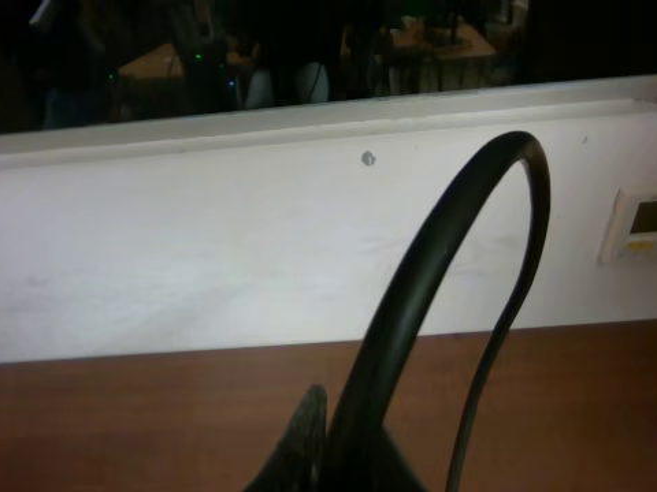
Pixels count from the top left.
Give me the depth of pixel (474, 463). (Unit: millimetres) 569 millimetres
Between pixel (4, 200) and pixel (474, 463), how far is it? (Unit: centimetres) 72.5 centimetres
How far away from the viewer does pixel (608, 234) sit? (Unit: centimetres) 62.9 centimetres
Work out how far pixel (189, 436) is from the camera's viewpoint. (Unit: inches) 25.5 inches
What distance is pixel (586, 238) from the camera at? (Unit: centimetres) 63.9 centimetres
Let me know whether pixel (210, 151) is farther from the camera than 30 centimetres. yes
